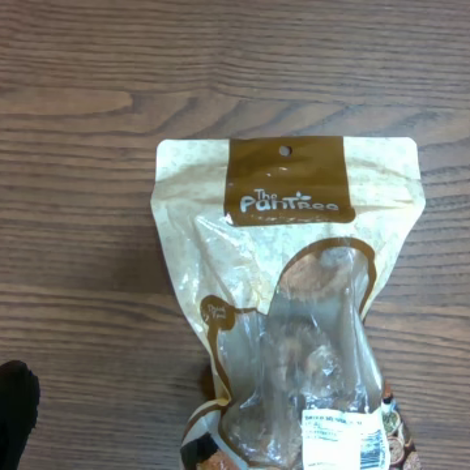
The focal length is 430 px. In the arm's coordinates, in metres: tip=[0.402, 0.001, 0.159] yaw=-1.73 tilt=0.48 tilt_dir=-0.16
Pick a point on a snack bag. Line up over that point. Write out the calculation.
Snack bag: pixel (287, 213)
Going straight down, the gripper lands at: (258, 303)
Offset right in the image ~ 0.015 m
Offset up in the image ~ 0.049 m
Image right, in the arm's axes = (cos(yaw), sin(yaw)) = (cos(-1.73), sin(-1.73)) = (-0.159, -0.987)
Image up, in the arm's axes = (-sin(yaw), cos(yaw)) = (0.987, -0.159)
Move = offset right * image right + offset up * image up = 0.015 * (-0.159, -0.987) + 0.049 * (0.987, -0.159) = (0.046, -0.023) m
New position = tip + move = (0.402, 0.001) + (0.046, -0.023) = (0.448, -0.022) m
Length of the move = sqrt(0.046**2 + (-0.023)**2) = 0.051 m
Lined up before the move (within 0.02 m)? 0.051 >= 0.02, so no
